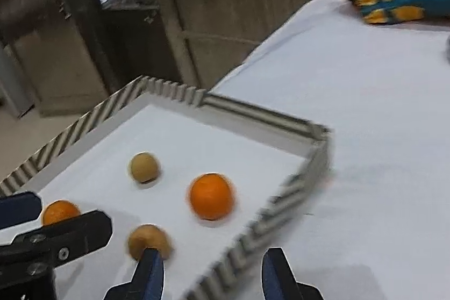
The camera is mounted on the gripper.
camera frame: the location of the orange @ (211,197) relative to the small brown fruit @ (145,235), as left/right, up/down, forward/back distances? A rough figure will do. 4 cm right / 2 cm up / 1 cm forward
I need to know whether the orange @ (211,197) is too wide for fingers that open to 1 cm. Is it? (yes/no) Yes
